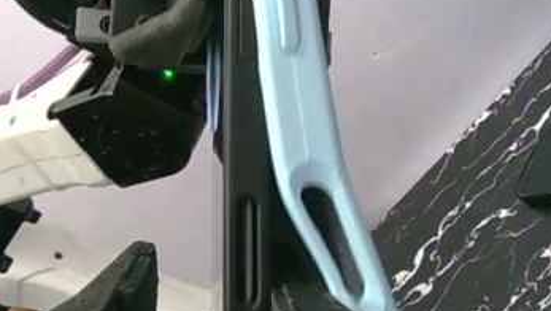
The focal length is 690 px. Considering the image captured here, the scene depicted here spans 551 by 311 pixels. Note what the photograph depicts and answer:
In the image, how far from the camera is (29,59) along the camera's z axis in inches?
28.98

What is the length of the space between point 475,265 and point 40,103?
399mm

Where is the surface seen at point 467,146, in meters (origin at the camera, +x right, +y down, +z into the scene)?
(0.200, -0.009, 0.731)

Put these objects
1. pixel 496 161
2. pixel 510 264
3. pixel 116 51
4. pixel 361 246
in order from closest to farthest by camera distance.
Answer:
pixel 361 246
pixel 116 51
pixel 510 264
pixel 496 161

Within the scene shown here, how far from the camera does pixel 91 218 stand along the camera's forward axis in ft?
2.64

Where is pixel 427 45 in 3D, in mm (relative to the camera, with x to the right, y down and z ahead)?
(161, -117, 744)

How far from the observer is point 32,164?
38.4 cm

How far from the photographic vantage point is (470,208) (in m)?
0.66

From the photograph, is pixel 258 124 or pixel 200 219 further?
pixel 200 219

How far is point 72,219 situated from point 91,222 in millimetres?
23

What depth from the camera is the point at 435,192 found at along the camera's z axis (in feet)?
2.39

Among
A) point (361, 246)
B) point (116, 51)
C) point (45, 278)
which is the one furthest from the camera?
point (45, 278)

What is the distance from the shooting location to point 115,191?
79.3 centimetres

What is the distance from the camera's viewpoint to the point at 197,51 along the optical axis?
0.580 ft

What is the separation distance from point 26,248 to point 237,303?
424mm

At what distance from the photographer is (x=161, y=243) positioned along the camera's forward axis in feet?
2.69

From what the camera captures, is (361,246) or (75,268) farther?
(75,268)

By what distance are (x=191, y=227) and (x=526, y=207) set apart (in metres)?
0.39

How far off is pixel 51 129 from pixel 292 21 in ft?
0.88

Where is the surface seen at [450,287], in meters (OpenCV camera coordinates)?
(0.152, 0.116, 0.608)

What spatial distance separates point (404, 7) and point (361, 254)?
0.65 m

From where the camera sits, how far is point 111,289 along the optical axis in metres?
0.11

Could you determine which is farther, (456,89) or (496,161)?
(456,89)
